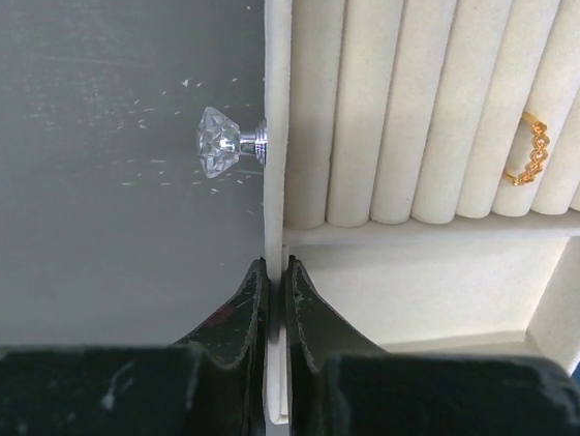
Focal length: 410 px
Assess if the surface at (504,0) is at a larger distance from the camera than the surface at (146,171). Nope
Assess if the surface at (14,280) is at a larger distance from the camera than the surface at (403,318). Yep
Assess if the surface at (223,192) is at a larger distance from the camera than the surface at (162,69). Yep
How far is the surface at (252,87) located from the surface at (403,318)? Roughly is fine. Approximately 5 in.
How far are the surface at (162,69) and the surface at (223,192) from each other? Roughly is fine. Around 3 in.
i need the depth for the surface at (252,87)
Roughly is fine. That's 7 in.
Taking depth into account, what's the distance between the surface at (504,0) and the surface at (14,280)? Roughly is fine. Roughly 10 in in a straight line.
